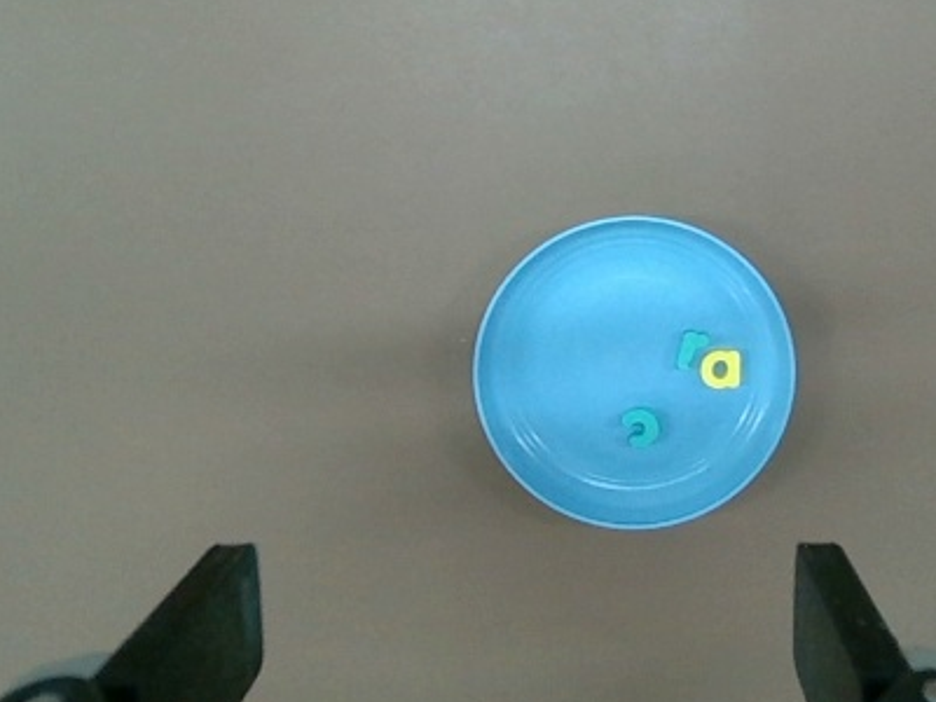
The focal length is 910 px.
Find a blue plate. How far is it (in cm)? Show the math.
Pixel: (635, 345)
Endpoints: (473, 373), (794, 373)
Apparent size = 794 - 473 = 321 px
Actual size ~ 19.8 cm
Depth = focal length * actual size / apparent size = 910 * 19.8 / 321 = 56.1 cm
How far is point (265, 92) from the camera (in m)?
0.57
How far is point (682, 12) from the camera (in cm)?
55.8
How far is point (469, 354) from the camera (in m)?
0.58
